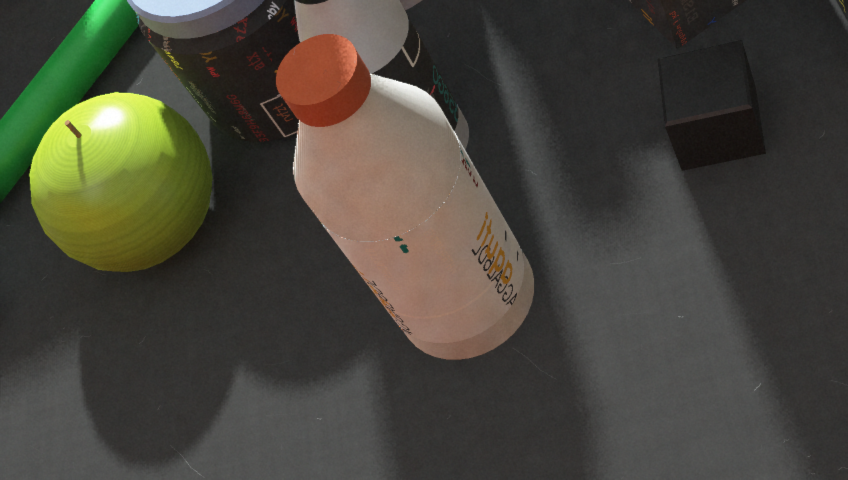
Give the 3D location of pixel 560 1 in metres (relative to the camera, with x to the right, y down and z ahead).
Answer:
(0.063, -0.111, 0.720)

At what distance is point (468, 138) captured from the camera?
2.285 ft

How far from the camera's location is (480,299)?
0.607 m

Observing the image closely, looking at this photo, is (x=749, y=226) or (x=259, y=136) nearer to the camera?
(x=749, y=226)

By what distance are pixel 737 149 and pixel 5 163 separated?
36.0cm

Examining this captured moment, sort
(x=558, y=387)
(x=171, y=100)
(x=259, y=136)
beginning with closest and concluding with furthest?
(x=558, y=387) → (x=259, y=136) → (x=171, y=100)

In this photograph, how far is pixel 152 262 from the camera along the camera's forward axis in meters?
0.694

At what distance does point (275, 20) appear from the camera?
2.216 feet

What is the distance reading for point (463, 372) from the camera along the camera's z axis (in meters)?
0.634

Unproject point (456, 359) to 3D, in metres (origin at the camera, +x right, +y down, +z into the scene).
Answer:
(0.013, 0.049, 0.638)

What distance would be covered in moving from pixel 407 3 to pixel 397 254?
0.708ft

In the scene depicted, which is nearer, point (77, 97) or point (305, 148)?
point (305, 148)

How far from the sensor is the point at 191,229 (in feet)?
2.277

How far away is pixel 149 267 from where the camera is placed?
723 millimetres

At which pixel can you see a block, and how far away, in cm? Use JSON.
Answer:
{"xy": [711, 105], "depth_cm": 61.7}

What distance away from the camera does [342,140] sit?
1.755ft

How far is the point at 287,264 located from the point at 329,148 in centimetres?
16.5

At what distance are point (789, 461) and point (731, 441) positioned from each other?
0.075 feet
